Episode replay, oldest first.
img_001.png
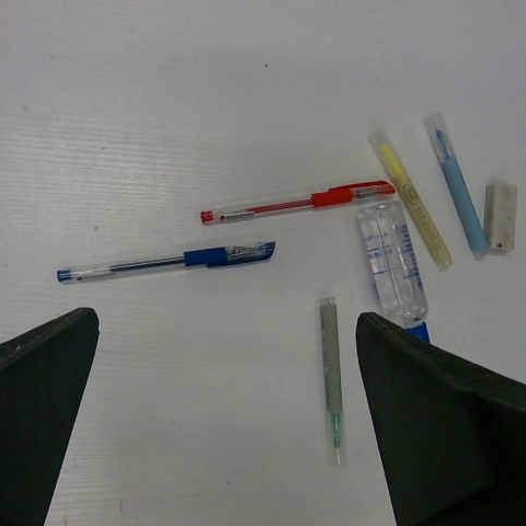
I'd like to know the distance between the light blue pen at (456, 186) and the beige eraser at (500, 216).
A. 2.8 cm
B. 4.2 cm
B. 4.2 cm
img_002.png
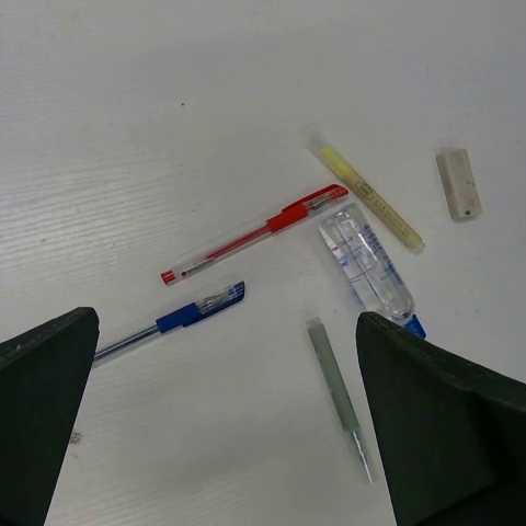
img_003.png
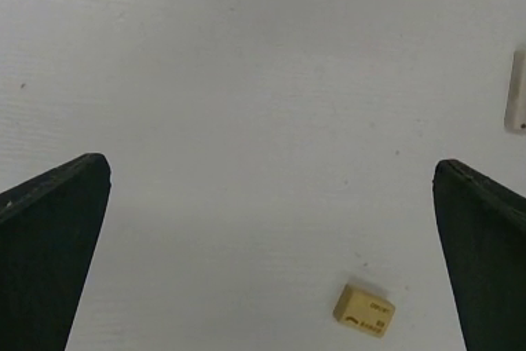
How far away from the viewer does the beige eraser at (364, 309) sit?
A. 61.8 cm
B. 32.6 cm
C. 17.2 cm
B. 32.6 cm
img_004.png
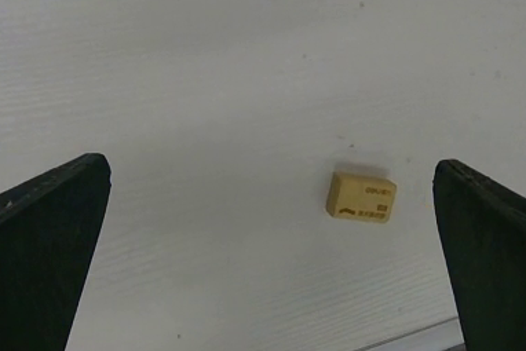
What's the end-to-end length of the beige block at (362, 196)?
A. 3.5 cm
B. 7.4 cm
A. 3.5 cm
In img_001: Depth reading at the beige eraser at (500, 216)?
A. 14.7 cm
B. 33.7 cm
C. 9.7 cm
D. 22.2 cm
B. 33.7 cm
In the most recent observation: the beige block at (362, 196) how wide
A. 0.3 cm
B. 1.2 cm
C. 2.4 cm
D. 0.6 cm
C. 2.4 cm
